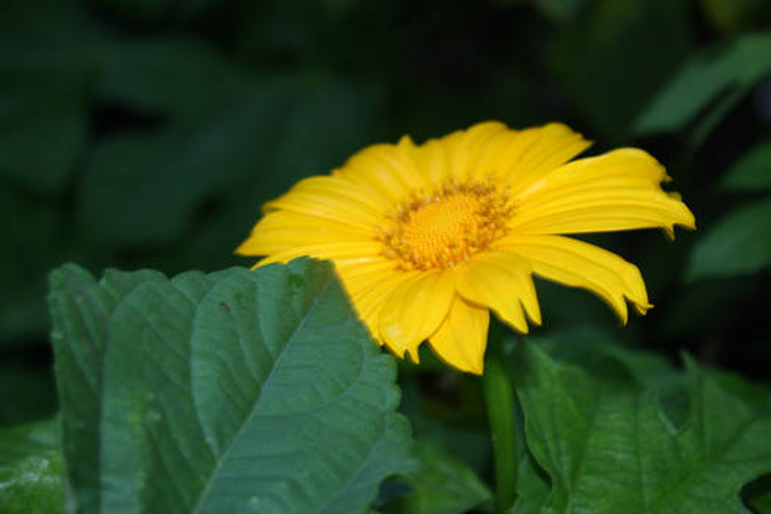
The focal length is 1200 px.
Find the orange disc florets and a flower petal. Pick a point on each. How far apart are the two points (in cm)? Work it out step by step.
Orange disc florets: pixel (445, 225), depth ≈ 25.5 cm
Flower petal: pixel (601, 197), depth ≈ 24.1 cm
Difference in the image plane ≈ 3.1 cm
Depth difference = 25.5 − 24.1 = 1.4 cm
Straight-line distance = √(difference in the image plane² + depth difference²) = √(3.1² + 1.4²) = 3.4 cm
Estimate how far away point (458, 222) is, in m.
0.254
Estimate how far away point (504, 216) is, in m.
0.254
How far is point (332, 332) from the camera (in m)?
0.213
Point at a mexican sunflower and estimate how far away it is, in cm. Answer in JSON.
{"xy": [470, 232], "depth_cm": 24.9}
